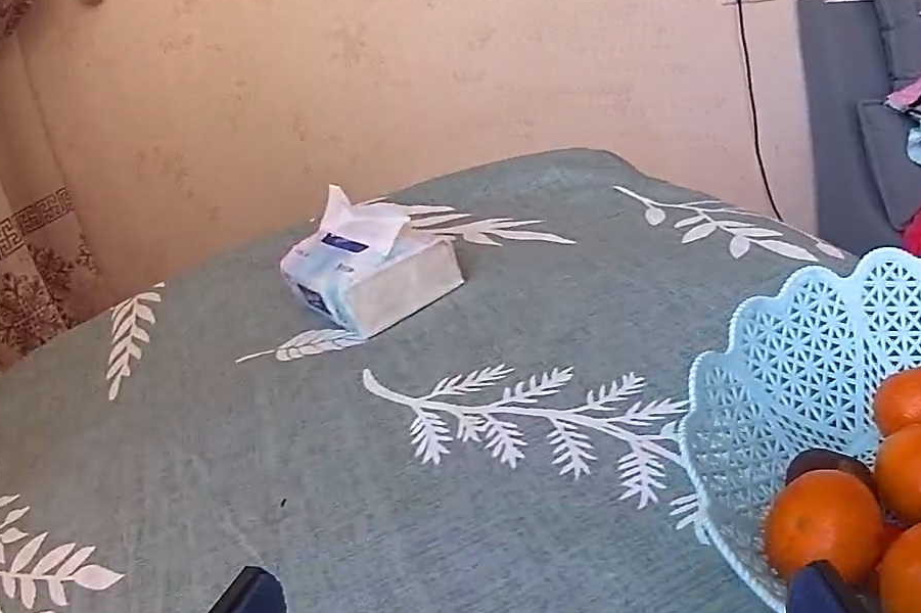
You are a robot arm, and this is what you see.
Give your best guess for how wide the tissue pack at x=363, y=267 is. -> ~3.5 inches
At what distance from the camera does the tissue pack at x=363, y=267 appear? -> ~15.9 inches
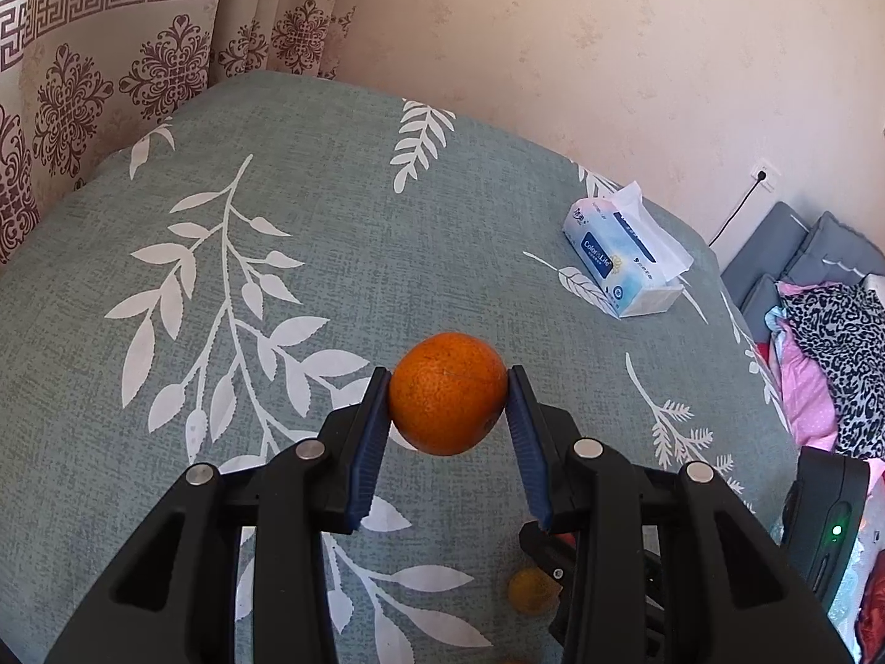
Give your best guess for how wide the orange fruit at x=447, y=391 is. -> ~1.3 inches
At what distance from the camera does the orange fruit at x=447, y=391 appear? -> ~4.0 inches
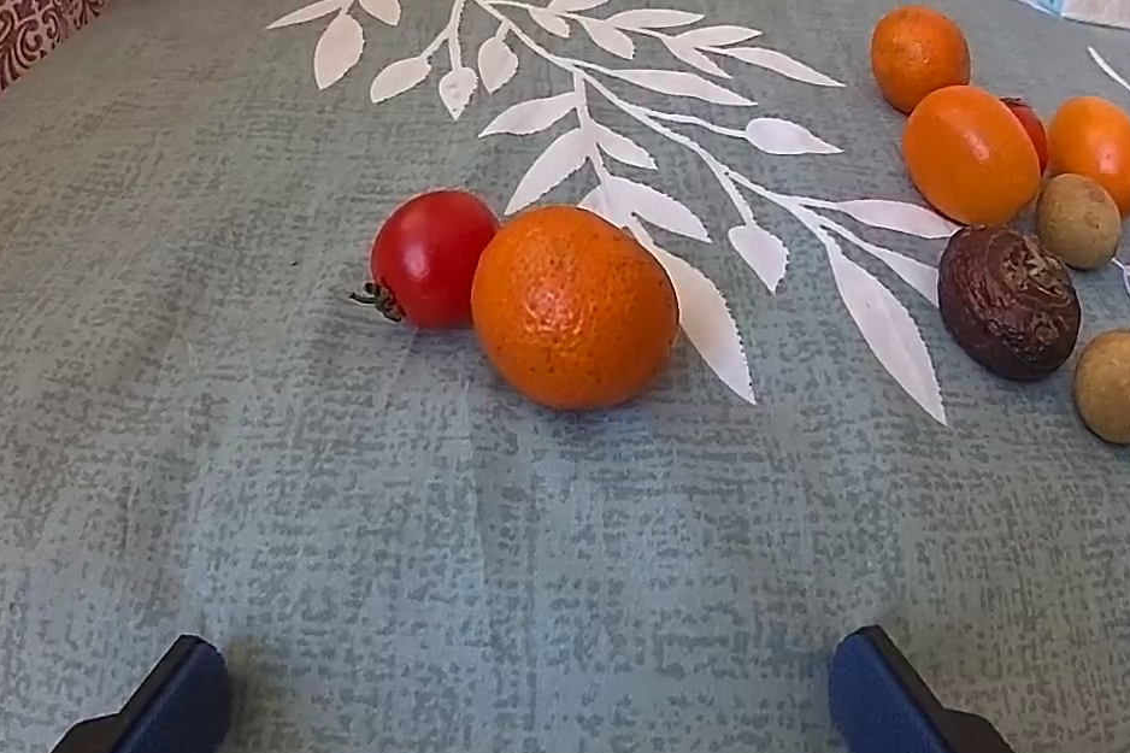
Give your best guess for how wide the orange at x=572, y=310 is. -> ~1.5 inches
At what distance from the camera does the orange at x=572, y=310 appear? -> ~4.8 inches
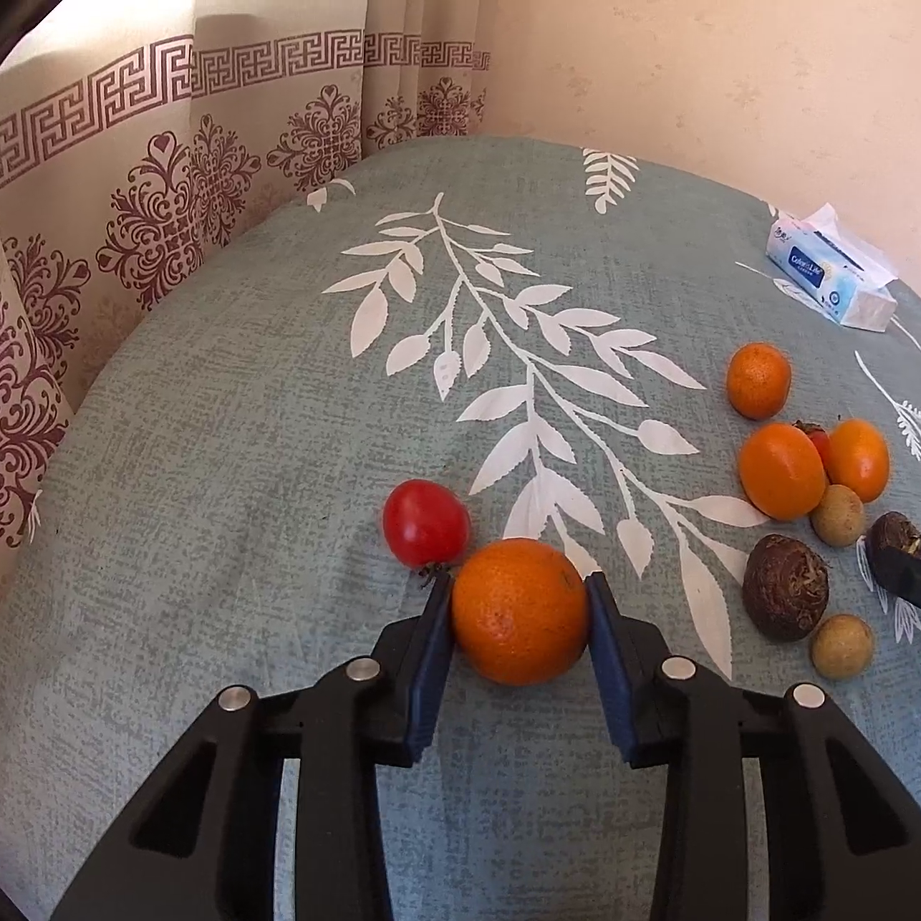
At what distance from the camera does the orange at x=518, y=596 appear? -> ~3.9 inches
